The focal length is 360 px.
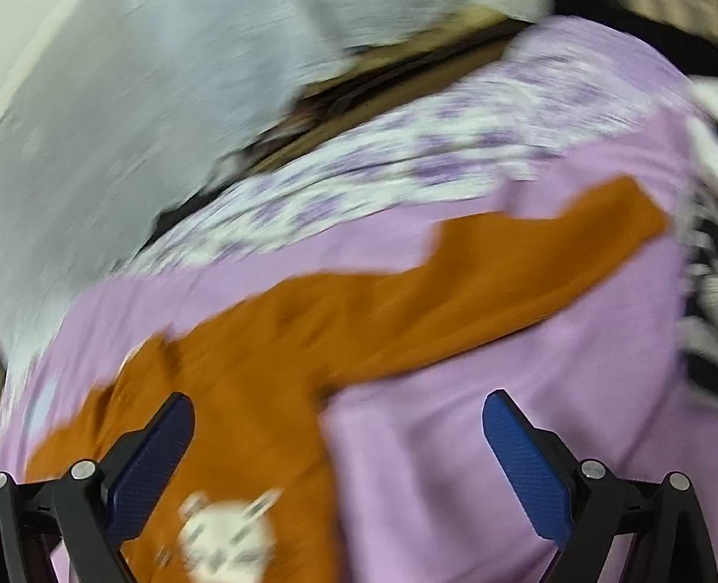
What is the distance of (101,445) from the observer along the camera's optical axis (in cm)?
29.7

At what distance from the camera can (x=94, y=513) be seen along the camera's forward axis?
0.047 m

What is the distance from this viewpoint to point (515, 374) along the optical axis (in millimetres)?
175

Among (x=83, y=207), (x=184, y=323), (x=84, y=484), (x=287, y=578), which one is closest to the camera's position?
(x=84, y=484)

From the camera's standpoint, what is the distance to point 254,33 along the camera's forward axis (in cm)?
49.1

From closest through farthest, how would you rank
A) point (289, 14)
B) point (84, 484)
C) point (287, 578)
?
point (84, 484), point (287, 578), point (289, 14)

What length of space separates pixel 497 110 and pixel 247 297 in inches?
13.85

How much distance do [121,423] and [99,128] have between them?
2.166ft

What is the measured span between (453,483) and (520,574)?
5.9cm

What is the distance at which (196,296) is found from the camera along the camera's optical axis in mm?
445

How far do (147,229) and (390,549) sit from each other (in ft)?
2.839

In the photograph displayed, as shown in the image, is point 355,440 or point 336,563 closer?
point 336,563

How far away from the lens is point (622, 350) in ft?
0.491

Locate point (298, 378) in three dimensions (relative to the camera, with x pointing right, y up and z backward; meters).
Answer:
(-0.040, -0.058, -0.233)

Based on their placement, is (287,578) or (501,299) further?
(501,299)

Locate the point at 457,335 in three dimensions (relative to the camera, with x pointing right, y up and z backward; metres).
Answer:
(0.057, -0.025, -0.201)

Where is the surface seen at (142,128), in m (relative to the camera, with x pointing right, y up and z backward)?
(-0.457, 0.351, -0.604)

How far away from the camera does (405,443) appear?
17.8 centimetres

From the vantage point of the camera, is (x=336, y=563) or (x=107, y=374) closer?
(x=336, y=563)

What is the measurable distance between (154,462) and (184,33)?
721mm

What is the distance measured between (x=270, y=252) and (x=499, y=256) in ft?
0.949

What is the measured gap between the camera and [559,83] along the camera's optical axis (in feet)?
1.057

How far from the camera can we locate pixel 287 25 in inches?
18.87
